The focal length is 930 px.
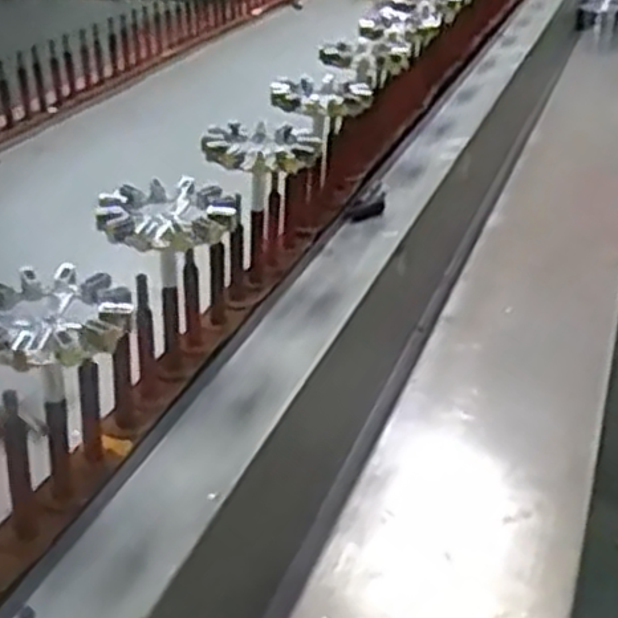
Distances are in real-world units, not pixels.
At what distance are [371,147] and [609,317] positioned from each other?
0.43m

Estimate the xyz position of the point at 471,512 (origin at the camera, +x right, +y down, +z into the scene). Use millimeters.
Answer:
(178, 224, 1043)

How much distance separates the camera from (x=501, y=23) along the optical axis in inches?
86.55

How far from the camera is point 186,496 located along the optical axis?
2.548 feet

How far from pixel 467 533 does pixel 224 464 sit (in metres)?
0.33

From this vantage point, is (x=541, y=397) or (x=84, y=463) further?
(x=541, y=397)

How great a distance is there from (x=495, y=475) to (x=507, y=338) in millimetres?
295

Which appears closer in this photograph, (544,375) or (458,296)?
(544,375)

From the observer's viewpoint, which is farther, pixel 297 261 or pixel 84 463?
pixel 297 261

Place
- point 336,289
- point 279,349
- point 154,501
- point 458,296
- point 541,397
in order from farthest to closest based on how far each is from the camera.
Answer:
point 458,296 → point 541,397 → point 336,289 → point 279,349 → point 154,501

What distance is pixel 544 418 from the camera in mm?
1186

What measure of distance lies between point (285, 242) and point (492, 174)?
2.716ft

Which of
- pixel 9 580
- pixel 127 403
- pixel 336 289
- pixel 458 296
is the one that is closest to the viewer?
pixel 9 580

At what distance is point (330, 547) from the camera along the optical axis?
968 millimetres

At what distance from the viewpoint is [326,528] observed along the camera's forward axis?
0.99 metres

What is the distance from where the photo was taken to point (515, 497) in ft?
3.46

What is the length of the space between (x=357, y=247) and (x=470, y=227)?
50.8 centimetres

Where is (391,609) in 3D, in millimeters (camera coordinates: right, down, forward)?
(79, 290, 913)

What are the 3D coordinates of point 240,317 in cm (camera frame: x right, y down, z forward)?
(-7.5, 0.9, 101.8)

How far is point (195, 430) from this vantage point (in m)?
0.86

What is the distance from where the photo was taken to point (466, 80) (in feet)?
6.13

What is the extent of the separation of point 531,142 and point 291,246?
3.504 ft

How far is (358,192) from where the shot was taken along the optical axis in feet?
4.38
